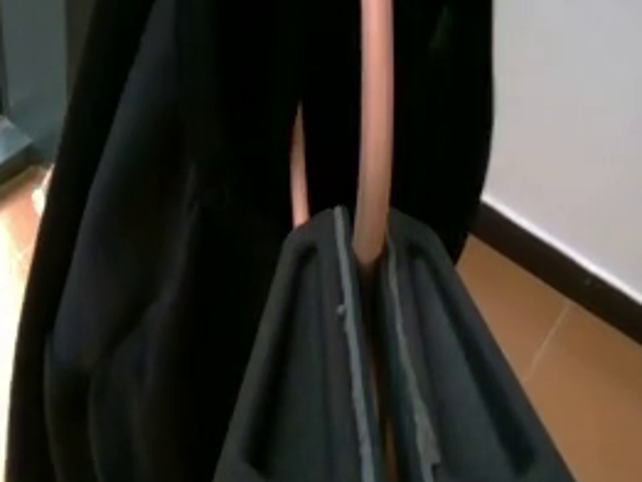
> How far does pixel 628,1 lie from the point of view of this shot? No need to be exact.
Estimated at 1.27 m.
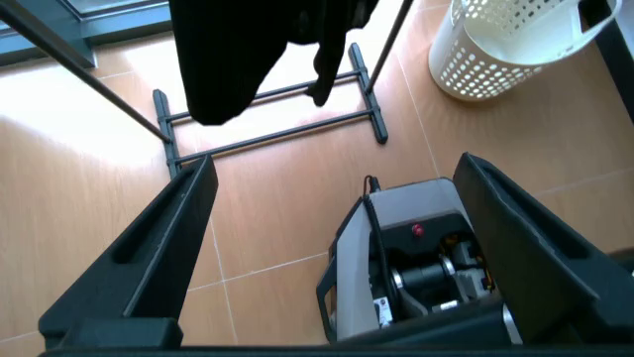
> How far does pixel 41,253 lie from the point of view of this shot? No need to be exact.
Estimated at 1.09 m.
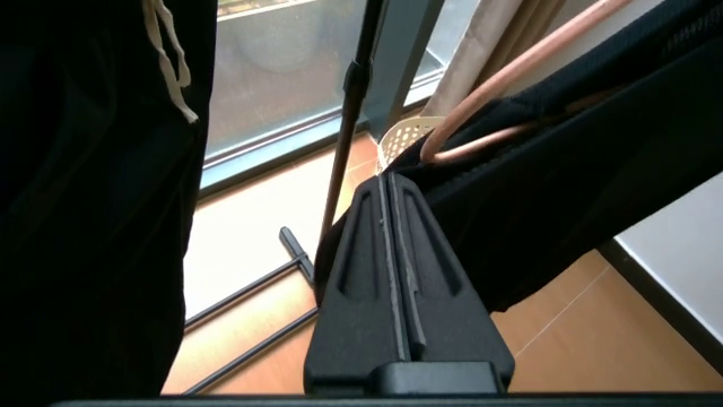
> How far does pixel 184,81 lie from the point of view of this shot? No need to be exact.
Estimated at 0.34 m.
